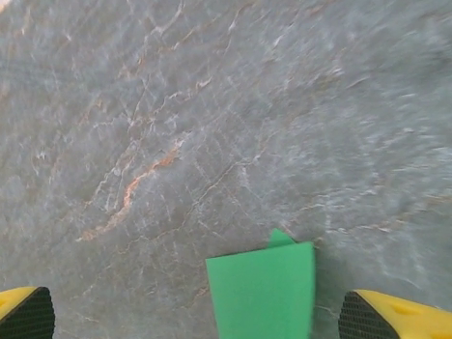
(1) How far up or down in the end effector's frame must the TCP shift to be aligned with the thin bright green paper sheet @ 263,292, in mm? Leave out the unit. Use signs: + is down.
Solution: 103
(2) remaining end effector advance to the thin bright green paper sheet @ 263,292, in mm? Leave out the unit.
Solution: 108
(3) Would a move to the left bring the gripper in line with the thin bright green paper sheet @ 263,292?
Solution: No.
